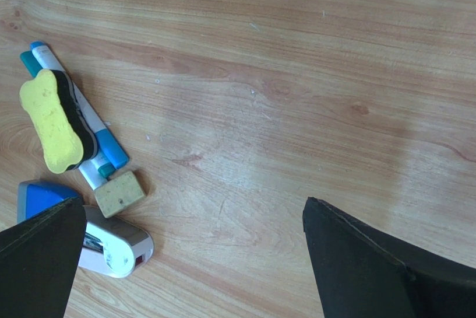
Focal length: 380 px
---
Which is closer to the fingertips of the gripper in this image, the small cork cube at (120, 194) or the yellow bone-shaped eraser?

The small cork cube

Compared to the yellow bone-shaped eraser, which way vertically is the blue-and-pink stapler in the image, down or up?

Down

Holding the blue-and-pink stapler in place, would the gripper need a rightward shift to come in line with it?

No

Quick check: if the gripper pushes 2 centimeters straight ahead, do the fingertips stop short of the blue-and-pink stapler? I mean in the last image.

Yes

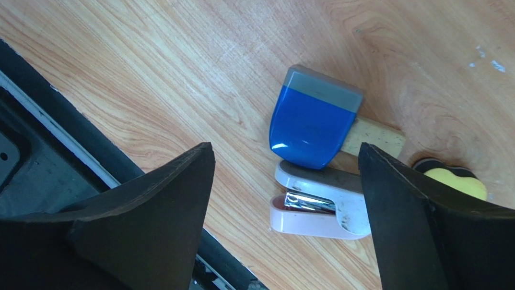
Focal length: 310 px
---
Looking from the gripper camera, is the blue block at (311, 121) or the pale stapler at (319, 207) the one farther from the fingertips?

The pale stapler

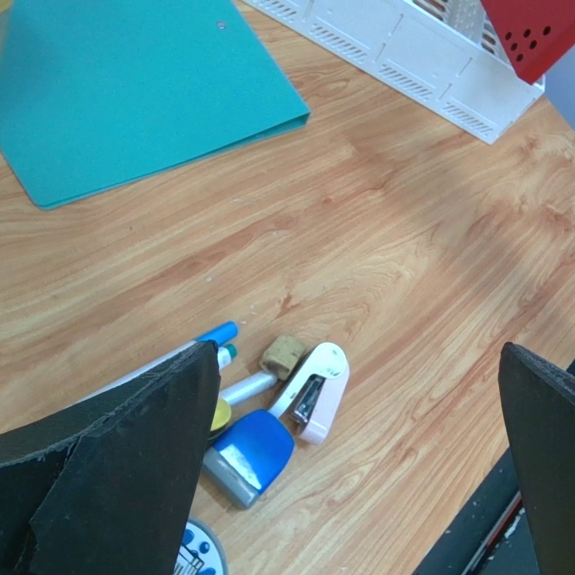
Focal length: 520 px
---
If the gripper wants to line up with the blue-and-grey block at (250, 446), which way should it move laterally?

Left

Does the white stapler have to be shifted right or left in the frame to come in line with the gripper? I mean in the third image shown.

Right

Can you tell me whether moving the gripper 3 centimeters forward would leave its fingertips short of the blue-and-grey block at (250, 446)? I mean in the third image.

Yes

